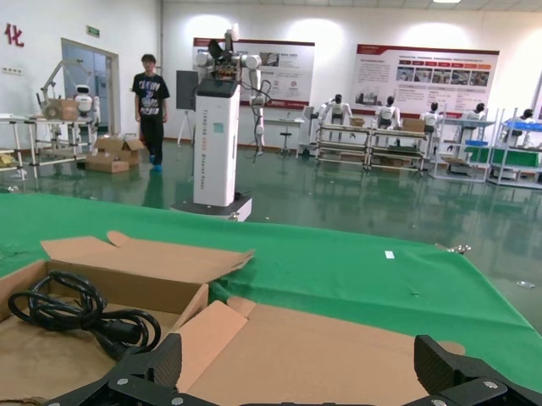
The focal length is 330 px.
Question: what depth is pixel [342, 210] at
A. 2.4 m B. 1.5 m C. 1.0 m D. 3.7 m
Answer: D

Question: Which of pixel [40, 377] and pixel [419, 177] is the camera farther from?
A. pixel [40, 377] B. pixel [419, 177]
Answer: B

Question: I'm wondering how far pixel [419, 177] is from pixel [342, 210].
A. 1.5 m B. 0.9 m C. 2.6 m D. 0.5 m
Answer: C

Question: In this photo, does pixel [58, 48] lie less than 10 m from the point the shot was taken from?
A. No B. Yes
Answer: B

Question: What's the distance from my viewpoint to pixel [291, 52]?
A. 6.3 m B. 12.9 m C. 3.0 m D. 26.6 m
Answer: A

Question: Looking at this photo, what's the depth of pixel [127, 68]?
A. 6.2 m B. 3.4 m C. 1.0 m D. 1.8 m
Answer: A

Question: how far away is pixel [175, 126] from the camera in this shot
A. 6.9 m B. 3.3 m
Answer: A

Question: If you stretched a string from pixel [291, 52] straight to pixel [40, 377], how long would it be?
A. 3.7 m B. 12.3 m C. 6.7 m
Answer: C

